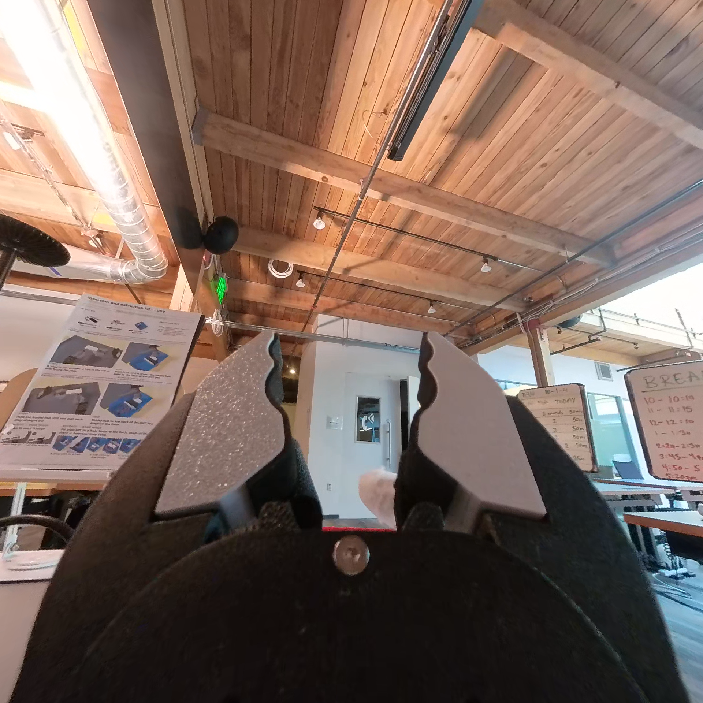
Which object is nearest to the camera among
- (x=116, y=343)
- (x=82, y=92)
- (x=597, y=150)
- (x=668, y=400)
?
(x=116, y=343)

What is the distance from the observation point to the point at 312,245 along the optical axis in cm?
370.0

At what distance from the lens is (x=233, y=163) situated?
9.004 ft

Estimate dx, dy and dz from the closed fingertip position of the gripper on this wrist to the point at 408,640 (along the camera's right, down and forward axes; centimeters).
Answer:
(0.8, 4.8, -10.4)

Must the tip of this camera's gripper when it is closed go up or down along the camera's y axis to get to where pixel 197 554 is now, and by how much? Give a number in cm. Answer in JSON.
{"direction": "down", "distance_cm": 4.2}

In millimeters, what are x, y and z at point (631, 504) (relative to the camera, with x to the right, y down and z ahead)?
(2498, 1364, 2632)

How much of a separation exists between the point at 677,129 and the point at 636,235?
1.636 meters

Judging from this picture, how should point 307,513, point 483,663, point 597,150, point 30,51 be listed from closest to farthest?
point 483,663, point 307,513, point 30,51, point 597,150

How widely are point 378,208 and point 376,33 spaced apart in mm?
1415

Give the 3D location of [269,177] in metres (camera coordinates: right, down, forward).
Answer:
(-0.799, -1.703, 2.879)

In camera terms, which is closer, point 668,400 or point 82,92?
point 668,400

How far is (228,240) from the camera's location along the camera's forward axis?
117.09 inches

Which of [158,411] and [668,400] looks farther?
[668,400]

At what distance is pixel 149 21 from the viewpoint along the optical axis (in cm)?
143.4

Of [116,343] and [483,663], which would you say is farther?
[116,343]

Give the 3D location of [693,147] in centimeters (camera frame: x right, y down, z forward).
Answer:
(285.1, -170.6, 246.0)

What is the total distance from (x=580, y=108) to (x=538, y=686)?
10.972 feet

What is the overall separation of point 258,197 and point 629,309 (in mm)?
6056

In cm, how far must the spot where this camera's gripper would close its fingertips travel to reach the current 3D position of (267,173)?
327.7

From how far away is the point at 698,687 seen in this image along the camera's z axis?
131.7cm

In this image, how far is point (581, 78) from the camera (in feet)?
5.964

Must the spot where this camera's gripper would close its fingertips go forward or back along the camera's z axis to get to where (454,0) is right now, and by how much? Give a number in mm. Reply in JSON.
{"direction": "forward", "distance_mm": 1362}

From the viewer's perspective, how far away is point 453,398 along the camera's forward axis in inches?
3.49

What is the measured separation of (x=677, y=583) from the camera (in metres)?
2.472

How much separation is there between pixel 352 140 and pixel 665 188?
3.038 m

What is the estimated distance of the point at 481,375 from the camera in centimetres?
10.0

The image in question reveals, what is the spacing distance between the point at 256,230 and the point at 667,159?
4010 millimetres
